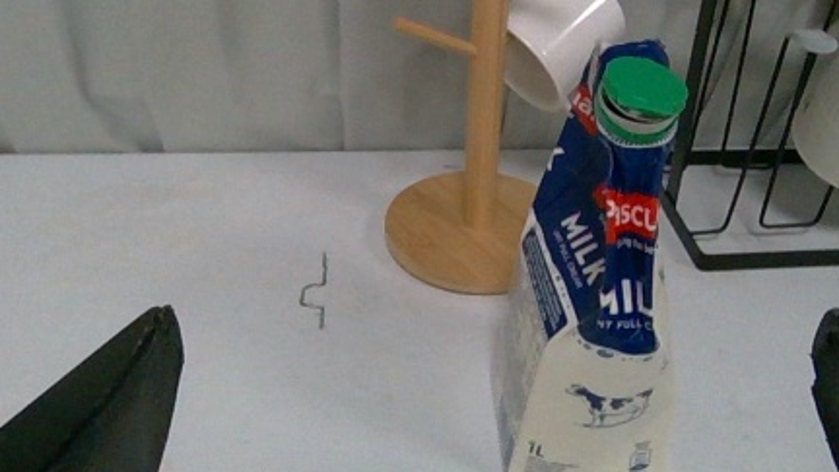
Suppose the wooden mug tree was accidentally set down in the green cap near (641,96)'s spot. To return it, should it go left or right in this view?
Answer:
left
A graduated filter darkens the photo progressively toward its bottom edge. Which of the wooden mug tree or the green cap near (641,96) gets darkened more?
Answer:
the wooden mug tree
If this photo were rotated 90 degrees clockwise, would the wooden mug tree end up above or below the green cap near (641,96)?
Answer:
above
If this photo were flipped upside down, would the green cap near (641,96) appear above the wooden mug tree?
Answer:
no
